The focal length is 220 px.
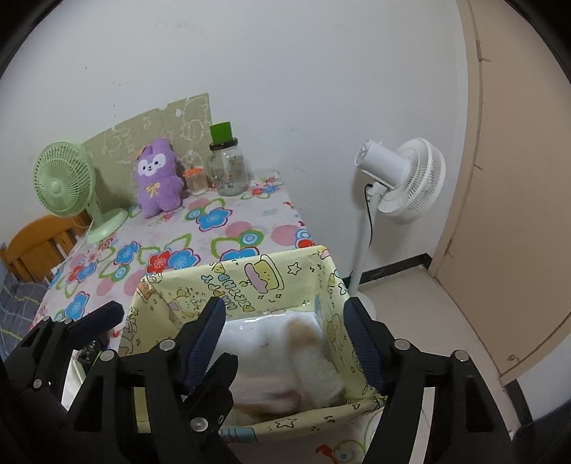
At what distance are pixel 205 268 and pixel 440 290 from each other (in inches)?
53.01

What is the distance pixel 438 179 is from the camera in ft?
1.504

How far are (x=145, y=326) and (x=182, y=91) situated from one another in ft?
1.998

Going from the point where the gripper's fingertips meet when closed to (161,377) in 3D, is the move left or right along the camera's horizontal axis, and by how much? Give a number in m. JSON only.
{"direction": "left", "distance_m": 0.043}

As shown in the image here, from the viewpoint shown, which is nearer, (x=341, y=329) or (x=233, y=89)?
(x=341, y=329)

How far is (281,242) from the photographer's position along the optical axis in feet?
1.236

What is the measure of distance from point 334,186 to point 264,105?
373 millimetres

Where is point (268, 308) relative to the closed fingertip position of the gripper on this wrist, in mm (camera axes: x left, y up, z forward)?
(19, -34, 110)

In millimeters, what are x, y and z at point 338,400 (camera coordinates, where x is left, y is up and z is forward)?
(-48, -138, 155)

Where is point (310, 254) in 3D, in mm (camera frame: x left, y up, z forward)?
(-25, -9, 209)

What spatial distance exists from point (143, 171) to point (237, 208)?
29.7 cm

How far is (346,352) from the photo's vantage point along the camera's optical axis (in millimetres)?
149

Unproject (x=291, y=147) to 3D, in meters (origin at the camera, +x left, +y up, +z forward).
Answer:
(-0.022, 0.303, 0.640)

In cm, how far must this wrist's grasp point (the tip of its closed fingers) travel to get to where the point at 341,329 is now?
6.0

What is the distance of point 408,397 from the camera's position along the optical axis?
0.046 metres

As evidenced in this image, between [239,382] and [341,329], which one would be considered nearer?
[341,329]

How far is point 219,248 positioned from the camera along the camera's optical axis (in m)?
0.383

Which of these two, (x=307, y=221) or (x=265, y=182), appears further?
(x=307, y=221)

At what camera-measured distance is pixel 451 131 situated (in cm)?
66.4

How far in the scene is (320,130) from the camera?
2.036 feet

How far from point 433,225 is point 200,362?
49.64 inches

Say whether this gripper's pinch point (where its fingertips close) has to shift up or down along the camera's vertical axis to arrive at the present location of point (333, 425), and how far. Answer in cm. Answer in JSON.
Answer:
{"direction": "down", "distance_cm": 6.6}

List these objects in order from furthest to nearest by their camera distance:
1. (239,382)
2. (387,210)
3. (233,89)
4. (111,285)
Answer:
1. (387,210)
2. (233,89)
3. (111,285)
4. (239,382)

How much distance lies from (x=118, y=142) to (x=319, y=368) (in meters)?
0.764

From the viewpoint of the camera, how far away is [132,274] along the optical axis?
0.349m

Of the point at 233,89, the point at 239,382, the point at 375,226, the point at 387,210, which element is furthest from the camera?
the point at 375,226

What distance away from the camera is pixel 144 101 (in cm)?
44.2
